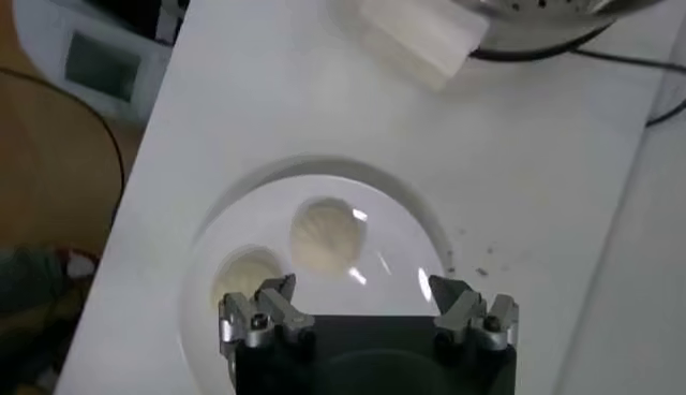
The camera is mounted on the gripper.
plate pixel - column 407, row 219
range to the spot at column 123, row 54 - 87.9 cm.
